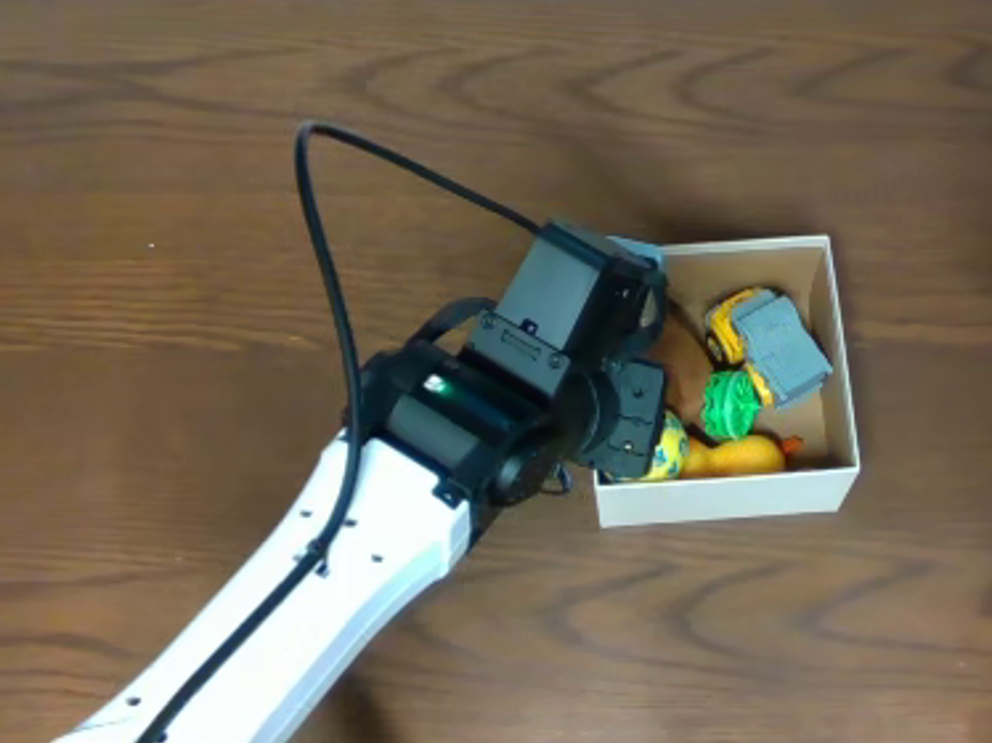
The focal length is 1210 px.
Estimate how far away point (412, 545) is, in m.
0.475
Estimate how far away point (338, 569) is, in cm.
46.1
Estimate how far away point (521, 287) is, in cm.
54.9
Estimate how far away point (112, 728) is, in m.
0.418
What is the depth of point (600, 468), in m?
0.676
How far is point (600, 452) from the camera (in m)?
0.675
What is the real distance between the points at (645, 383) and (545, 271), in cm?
13.5
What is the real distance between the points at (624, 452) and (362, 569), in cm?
23.4
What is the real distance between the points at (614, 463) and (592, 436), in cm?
3.9
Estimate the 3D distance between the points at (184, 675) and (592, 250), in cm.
24.5
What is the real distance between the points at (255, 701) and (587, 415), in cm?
24.4
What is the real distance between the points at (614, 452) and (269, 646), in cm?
27.1
